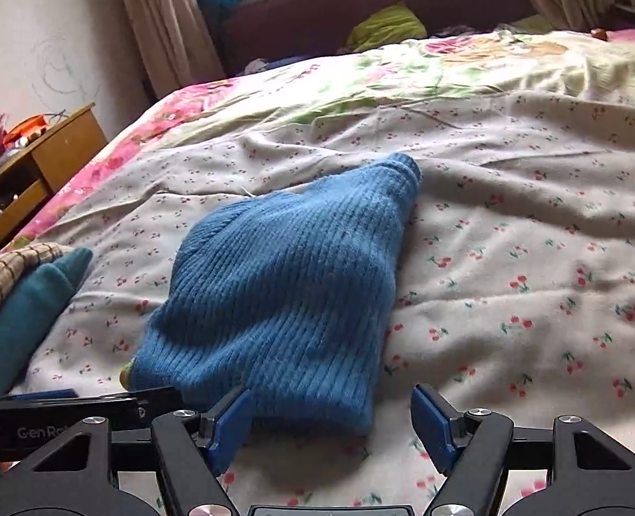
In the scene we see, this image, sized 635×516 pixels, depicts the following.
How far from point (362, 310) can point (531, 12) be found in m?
2.06

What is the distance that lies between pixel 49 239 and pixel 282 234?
0.54 meters

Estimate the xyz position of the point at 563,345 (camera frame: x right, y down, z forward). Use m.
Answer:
(0.137, 0.047, 0.198)

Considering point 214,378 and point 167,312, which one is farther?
point 167,312

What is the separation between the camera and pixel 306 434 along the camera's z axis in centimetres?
21.6

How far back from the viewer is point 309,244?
0.26 m

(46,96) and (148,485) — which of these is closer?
(148,485)

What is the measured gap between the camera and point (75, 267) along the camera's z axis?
43.2cm

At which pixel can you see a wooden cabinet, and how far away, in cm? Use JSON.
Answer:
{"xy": [54, 155], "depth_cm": 128.0}

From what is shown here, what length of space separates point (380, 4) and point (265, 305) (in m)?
2.06

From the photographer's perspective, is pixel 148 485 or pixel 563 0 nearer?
pixel 148 485

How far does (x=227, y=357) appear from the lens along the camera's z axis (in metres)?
0.23

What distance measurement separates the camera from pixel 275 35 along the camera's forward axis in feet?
6.71

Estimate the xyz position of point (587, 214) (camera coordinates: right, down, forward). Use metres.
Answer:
(0.214, -0.039, 0.280)

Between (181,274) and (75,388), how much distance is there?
14.2 centimetres

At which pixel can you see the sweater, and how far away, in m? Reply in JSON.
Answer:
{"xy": [288, 293], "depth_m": 0.248}

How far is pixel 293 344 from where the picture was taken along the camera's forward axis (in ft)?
0.74

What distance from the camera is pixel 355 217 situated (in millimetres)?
271

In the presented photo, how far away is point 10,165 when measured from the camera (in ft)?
3.56
